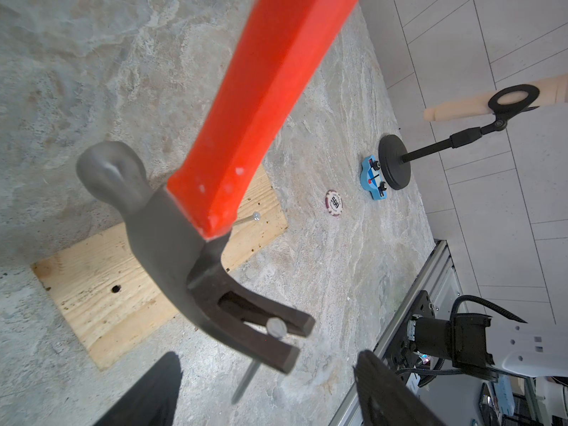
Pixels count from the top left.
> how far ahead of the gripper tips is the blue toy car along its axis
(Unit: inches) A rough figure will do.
Estimated 14 inches.
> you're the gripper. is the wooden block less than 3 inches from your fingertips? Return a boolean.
False
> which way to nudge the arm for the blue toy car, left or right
Right for the blue toy car.
